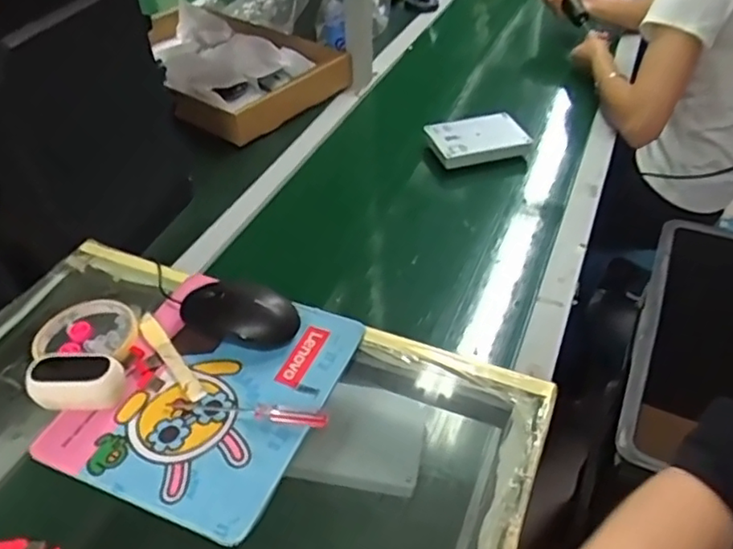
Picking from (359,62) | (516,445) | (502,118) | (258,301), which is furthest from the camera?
(359,62)

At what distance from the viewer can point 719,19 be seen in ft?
3.567

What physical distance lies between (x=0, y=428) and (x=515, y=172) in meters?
0.780

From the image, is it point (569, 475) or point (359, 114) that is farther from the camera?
point (569, 475)

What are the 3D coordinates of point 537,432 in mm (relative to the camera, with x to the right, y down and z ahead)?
(133, 123, 485)

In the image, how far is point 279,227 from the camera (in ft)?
5.475

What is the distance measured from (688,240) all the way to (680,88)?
0.404 metres

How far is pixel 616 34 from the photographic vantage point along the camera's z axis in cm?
139.9

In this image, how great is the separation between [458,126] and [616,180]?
1.217 feet

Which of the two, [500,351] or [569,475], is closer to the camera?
[500,351]

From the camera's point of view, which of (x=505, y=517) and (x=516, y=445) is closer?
(x=505, y=517)

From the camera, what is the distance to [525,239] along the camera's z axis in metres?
0.855

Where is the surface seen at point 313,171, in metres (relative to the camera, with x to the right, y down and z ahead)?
(-0.125, -0.245, 1.485)

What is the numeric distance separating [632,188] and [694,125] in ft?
0.507

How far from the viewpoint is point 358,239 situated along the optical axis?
160.4 cm

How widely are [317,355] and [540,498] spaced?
1.078 m

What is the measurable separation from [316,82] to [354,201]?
46.1 centimetres

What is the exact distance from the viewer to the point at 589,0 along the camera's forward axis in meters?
1.290

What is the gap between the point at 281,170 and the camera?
123.8 centimetres

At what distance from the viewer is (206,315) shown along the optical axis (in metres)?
0.555

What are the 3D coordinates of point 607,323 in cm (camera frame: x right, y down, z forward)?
(66.6, 13.5, 172.7)

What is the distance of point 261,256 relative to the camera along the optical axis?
174.9cm

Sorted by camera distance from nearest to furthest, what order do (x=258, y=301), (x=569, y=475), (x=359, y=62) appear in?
(x=258, y=301)
(x=359, y=62)
(x=569, y=475)
